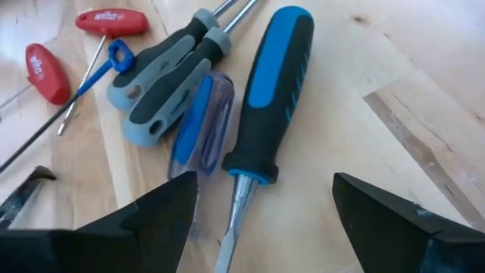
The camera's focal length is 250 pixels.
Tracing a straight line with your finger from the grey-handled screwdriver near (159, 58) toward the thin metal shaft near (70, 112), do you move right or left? left
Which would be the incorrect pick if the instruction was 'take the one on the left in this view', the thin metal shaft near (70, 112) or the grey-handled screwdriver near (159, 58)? the grey-handled screwdriver
